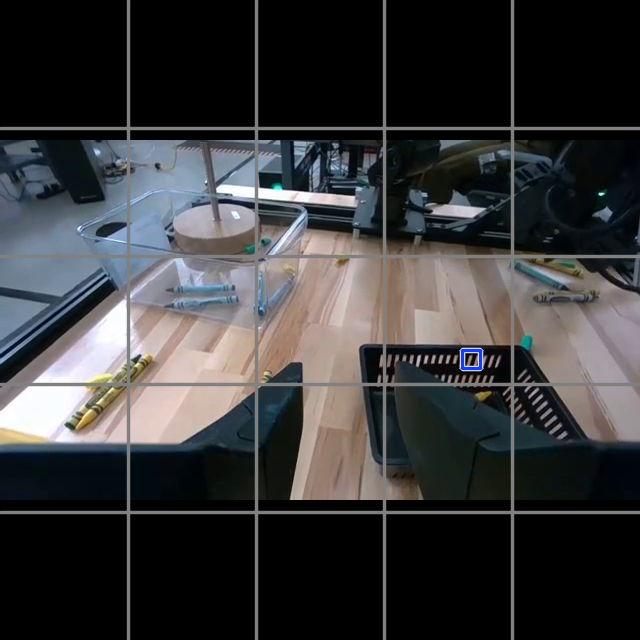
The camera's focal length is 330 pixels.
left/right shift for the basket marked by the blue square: Right: 13.0cm
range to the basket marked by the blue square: 30.5cm
